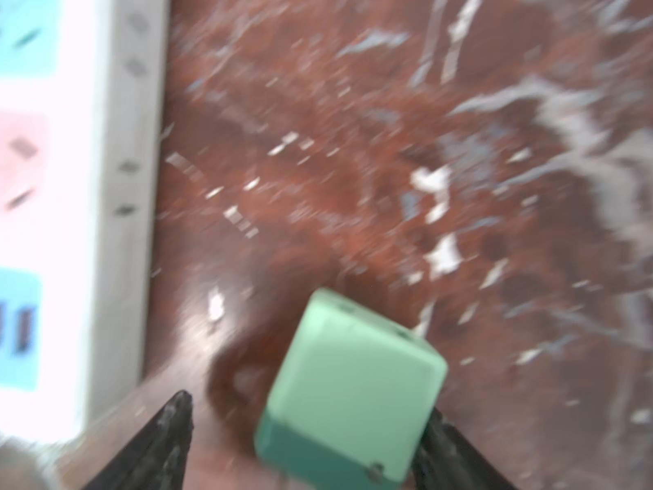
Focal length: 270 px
What is the true 3D distance from the spot at (553, 142) to the spot at (66, 351) in meters?

Roughly 0.161 m.

Give me the depth of the spot at (1, 293). (in meters)

Roughly 0.070 m.

How far does the spot at (583, 302) lie from the point of view of this shot in meters?

Roughly 0.100 m.

How far away does the spot at (145, 342) sit from the point where this was shot in meters?

Roughly 0.101 m.

What distance is the spot at (66, 351) from the camera at in meters?

Roughly 0.071 m.

What is the distance between the camera and the spot at (390, 201) in meters?

Roughly 0.099 m.

Find the distance between the spot at (314, 190) and the camera. (in meters)

Roughly 0.099 m.

please estimate depth for the spot at (553, 142)
(in meters)

Roughly 0.099 m.

